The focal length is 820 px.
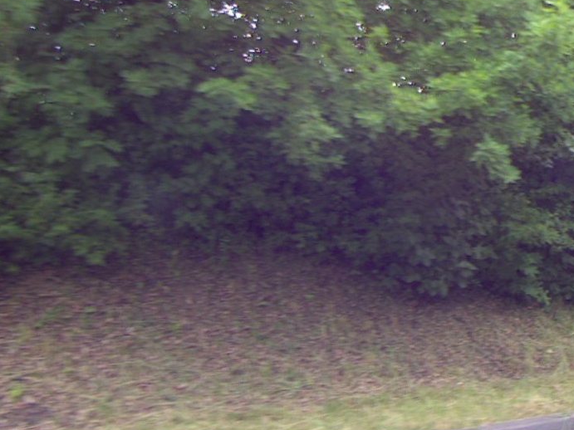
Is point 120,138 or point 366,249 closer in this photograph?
point 120,138

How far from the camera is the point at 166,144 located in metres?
8.39

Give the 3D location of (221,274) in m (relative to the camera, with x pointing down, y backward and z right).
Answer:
(0.56, -8.06, -0.64)

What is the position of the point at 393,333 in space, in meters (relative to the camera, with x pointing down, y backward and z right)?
(1.13, -8.11, 1.06)

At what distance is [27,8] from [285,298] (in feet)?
12.9

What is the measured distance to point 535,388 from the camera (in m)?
7.20

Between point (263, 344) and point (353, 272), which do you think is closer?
point (263, 344)

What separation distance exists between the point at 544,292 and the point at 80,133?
5.75 metres

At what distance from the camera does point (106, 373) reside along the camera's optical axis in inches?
252

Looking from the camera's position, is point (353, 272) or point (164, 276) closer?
point (164, 276)

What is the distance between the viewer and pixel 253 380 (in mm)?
6761

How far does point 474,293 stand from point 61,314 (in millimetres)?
4826

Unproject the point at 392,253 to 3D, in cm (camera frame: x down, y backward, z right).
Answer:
(41, -911, 119)

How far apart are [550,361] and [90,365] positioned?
485cm

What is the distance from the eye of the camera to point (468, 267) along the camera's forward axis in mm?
9137

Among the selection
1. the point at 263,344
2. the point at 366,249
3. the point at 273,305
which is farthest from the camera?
the point at 366,249

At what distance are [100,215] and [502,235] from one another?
442cm

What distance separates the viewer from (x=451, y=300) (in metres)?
9.14

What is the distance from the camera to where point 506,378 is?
7.57m

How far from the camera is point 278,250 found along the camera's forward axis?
8.67 m

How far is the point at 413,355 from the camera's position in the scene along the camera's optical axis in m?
7.85

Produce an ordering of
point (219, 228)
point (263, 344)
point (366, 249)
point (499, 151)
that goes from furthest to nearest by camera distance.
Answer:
point (366, 249) → point (219, 228) → point (263, 344) → point (499, 151)

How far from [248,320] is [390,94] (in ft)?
8.60
